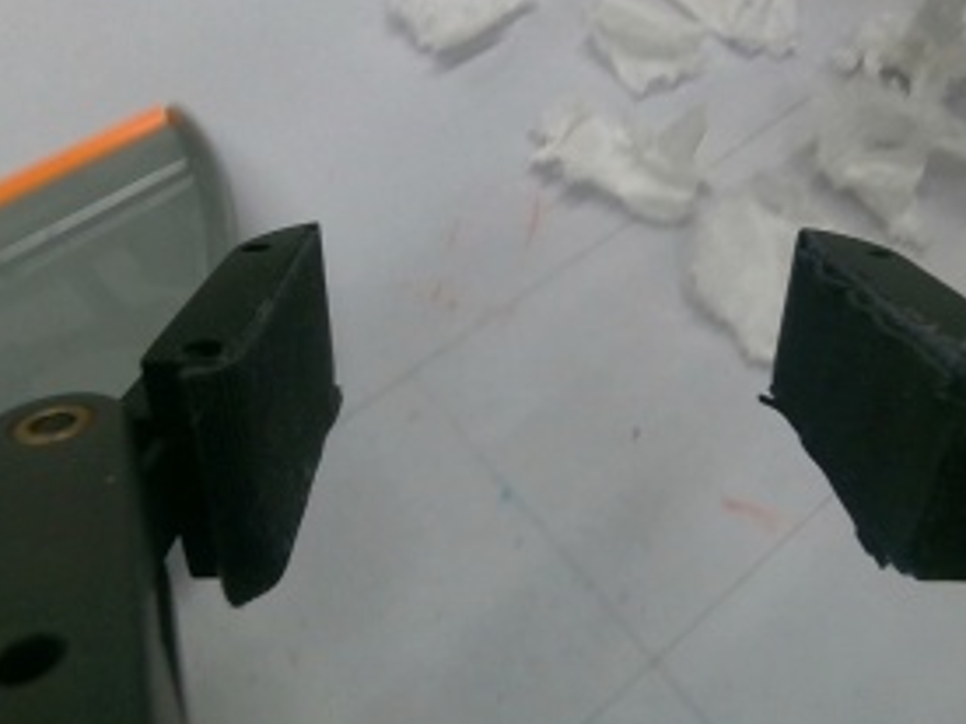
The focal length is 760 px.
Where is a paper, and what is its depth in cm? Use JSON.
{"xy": [607, 155], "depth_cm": 23.8}
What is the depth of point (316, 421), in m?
0.10
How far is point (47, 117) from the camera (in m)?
0.26
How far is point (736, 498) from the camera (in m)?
0.18
